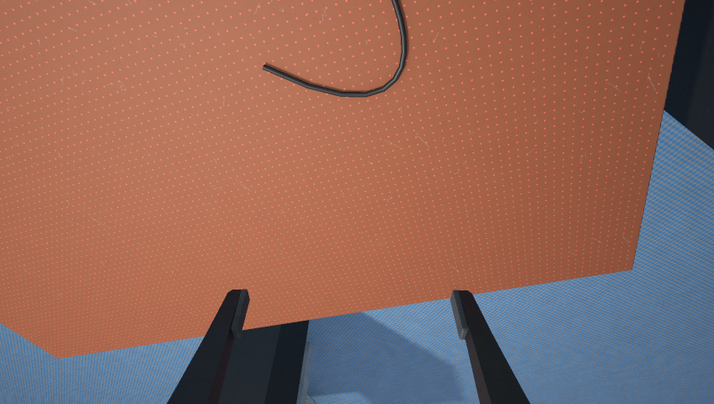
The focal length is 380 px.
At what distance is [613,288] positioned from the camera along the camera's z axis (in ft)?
6.032

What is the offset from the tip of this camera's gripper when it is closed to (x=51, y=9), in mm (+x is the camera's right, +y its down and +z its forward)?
(-270, -202, 215)

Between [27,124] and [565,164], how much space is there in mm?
595

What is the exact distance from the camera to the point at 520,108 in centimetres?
38.5

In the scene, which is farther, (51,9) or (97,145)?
(97,145)

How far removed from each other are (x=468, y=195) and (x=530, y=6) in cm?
20.8

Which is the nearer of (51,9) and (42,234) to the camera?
(51,9)

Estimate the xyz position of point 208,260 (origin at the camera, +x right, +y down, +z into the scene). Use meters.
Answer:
(-0.216, 0.085, 0.556)

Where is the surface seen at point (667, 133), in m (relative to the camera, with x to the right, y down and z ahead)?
(1.054, -0.233, 1.300)

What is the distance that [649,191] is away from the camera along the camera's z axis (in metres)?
1.460

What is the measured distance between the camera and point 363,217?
1.605 ft

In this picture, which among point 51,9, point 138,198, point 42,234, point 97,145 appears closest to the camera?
point 51,9

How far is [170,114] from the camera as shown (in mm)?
404

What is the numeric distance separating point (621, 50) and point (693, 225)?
5.504 feet

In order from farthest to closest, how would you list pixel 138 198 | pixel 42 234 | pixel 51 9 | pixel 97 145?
pixel 42 234
pixel 138 198
pixel 97 145
pixel 51 9

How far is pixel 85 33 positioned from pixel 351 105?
25.5cm

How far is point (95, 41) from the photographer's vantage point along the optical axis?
359 millimetres

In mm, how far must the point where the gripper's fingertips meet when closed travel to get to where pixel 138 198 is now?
451

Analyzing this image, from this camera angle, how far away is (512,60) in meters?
0.354

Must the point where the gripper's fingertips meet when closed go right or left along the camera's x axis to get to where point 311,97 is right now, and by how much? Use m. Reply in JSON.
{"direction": "left", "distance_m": 0.043}

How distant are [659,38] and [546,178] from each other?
0.535 feet

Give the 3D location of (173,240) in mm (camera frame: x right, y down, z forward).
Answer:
(-255, 53, 531)

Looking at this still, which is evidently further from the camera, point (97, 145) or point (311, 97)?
point (97, 145)

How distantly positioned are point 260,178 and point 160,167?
11.7 cm

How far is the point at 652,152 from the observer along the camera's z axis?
412 millimetres

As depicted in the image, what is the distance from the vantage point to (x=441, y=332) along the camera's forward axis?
2.148 m
